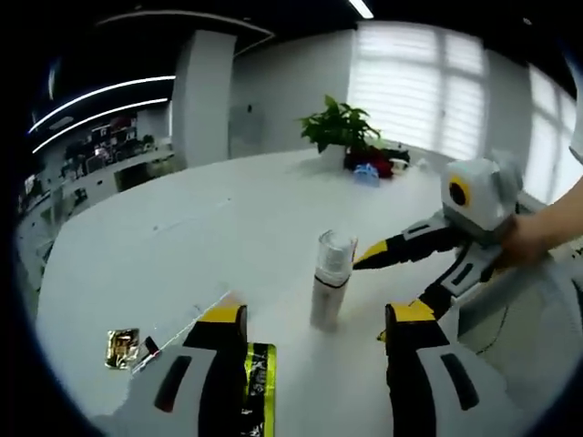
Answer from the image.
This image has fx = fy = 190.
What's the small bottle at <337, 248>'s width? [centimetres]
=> Approx. 3.0 centimetres.
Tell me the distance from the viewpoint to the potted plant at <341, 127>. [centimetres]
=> Approx. 78.8 centimetres.
